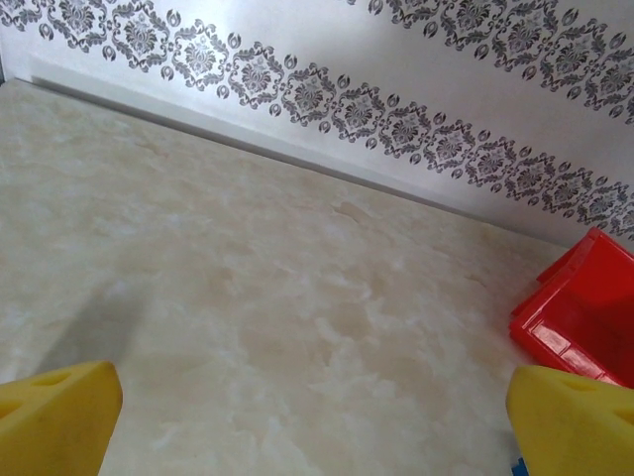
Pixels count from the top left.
What's the spatial distance between point (305, 335) and point (598, 332)?
[A] 177 millimetres
[B] 356 millimetres
[C] 44 millimetres
[D] 88 millimetres
Answer: [B] 356 millimetres
What's the spatial distance between point (216, 262) and point (240, 221)?
[A] 56 millimetres
[B] 102 millimetres
Answer: [A] 56 millimetres
What's the spatial distance between point (363, 243) and point (585, 394)?
[A] 325 millimetres
[B] 149 millimetres
Answer: [A] 325 millimetres
